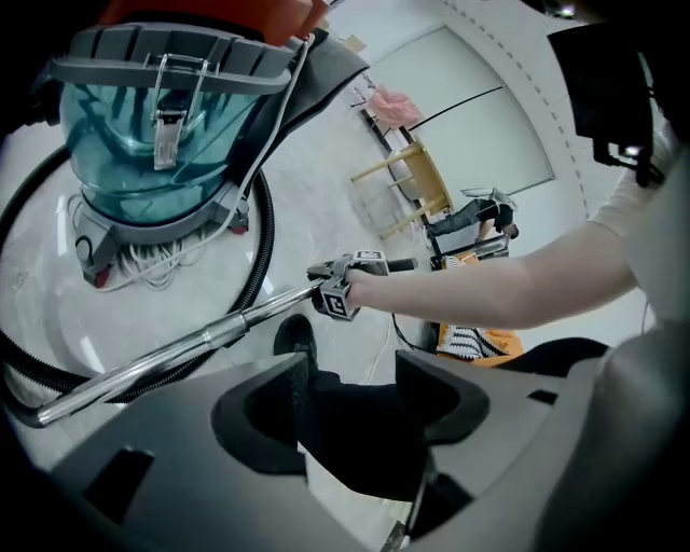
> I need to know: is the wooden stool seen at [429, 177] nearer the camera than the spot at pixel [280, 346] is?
No
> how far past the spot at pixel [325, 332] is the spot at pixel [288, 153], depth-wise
Close to 9 cm.
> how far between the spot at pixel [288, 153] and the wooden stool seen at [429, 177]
The distance is about 67 cm.
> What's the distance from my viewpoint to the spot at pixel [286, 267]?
About 45 cm from the camera.
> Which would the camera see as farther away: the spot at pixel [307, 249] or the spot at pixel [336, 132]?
The spot at pixel [336, 132] sits farther back.
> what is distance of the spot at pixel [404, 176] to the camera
Somewhere near 185 cm.
